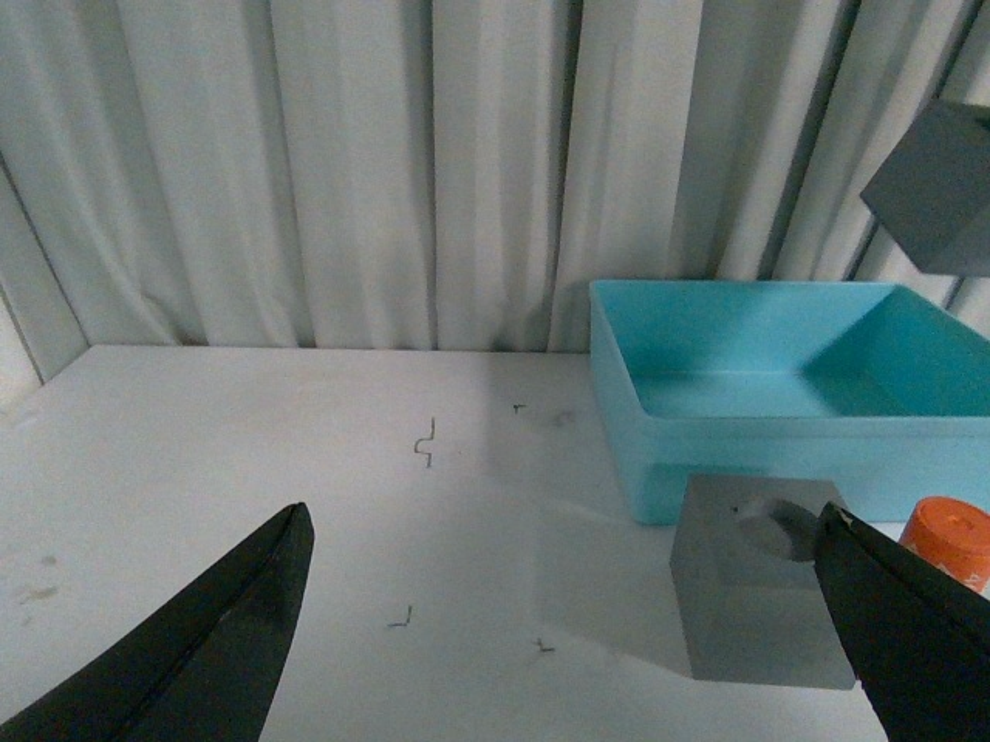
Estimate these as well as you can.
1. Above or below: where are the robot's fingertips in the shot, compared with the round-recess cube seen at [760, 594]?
above
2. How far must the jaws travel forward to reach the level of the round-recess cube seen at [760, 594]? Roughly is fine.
14 centimeters
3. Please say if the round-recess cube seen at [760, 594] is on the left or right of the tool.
right
